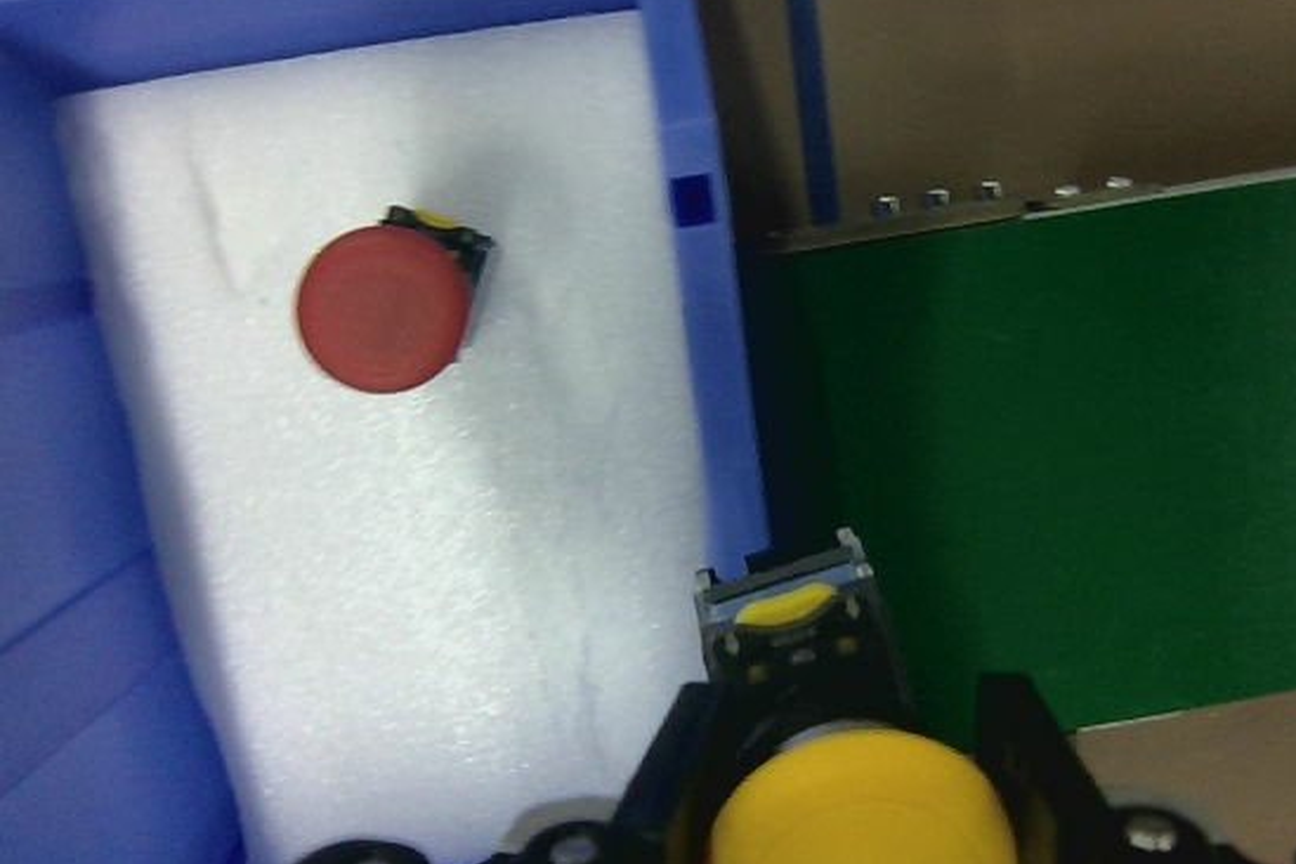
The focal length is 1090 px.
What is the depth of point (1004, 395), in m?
0.299
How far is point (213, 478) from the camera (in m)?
0.326
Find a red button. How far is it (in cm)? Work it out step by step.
Pixel: (383, 310)
Edges: (303, 275), (469, 323)
Apparent size = sqrt((469 - 303)^2 + (323 - 275)^2) = 173 px
True size ≈ 3.8 cm
Depth = focal length * true size / apparent size = 1090 * 3.8 / 173 = 23.9 cm
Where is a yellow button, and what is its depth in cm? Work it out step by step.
Pixel: (862, 843)
Edges: (718, 817), (1006, 817)
Apparent size = 1006 - 718 = 288 px
True size ≈ 3.5 cm
Depth = focal length * true size / apparent size = 1090 * 3.5 / 288 = 13.2 cm
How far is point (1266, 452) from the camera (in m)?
0.306
